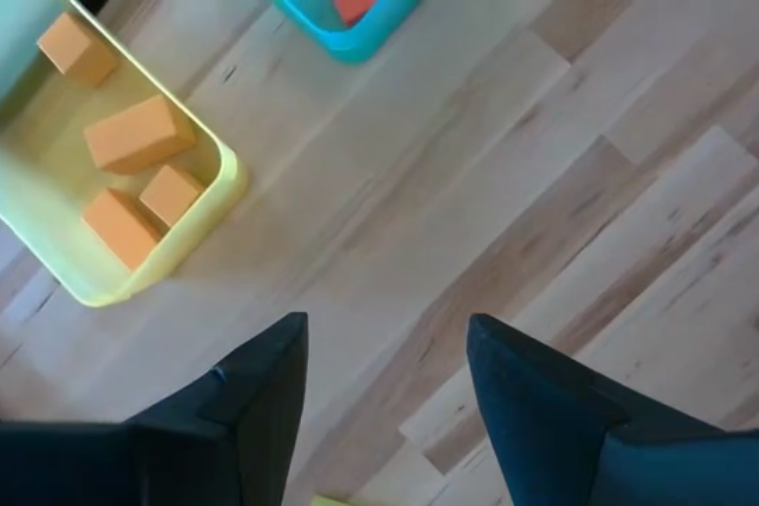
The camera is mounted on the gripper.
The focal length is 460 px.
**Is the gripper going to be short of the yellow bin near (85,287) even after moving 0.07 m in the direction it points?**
Yes

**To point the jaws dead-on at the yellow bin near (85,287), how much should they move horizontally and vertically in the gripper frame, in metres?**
Left: 0.174 m and down: 0.055 m

